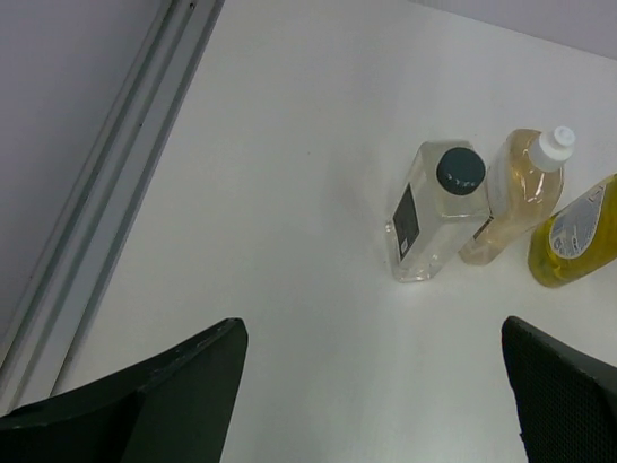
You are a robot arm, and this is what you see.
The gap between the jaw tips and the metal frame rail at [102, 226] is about 17 in.
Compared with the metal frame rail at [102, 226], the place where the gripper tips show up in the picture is lower.
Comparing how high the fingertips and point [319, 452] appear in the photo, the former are higher.
